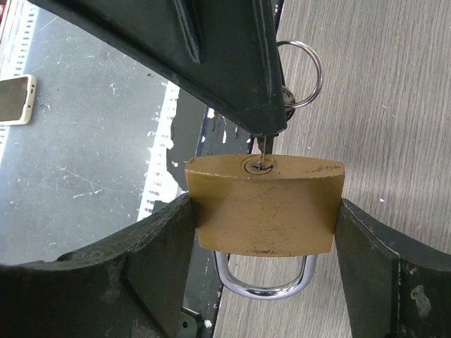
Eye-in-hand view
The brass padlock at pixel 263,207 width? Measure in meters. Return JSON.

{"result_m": 0.065}

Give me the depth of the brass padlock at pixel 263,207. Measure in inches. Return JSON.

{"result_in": 5.2}

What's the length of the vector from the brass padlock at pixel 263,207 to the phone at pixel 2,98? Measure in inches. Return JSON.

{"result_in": 23.3}

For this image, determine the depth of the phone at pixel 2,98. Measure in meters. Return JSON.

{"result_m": 0.500}

